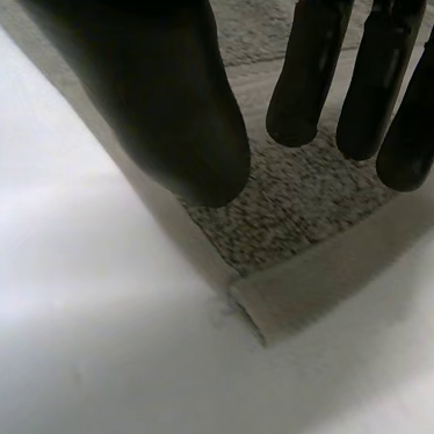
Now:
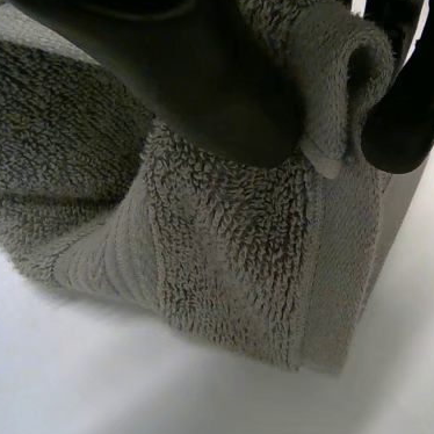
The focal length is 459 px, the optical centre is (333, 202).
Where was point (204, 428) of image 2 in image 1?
out of view
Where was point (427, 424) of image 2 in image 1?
out of view
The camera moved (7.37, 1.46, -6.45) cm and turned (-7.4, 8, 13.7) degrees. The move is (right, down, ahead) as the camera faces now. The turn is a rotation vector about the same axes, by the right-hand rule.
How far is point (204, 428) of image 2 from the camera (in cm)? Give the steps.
In image 1: out of view, so can't triangulate
Estimated depth ≈ 17.7 cm
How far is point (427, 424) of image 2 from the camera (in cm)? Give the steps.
In image 1: out of view, so can't triangulate
Estimated depth ≈ 20.7 cm
